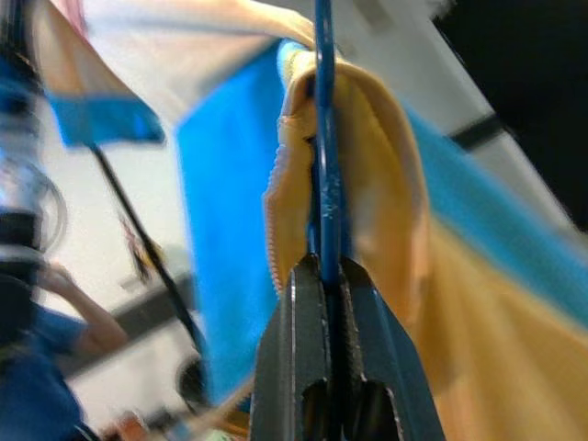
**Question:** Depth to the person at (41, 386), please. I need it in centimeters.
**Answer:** 94.3

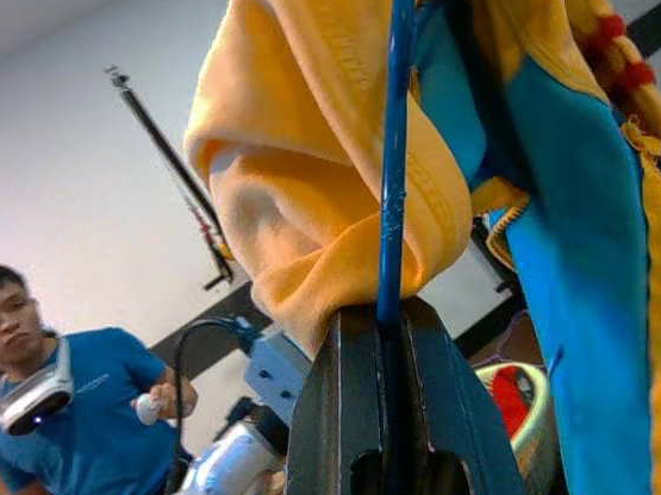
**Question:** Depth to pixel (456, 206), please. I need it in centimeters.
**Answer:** 9.8

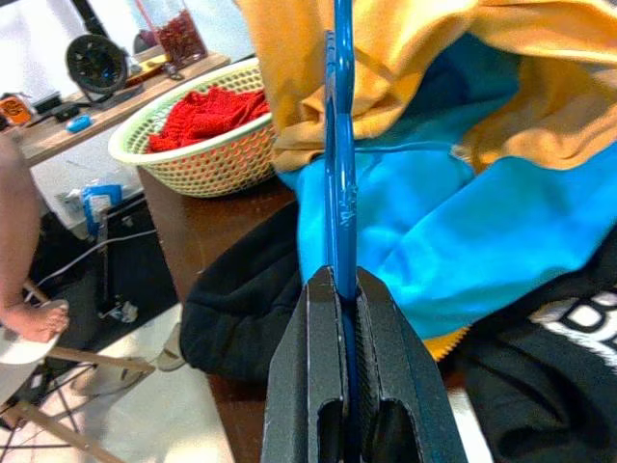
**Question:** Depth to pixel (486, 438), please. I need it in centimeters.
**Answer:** 19.2

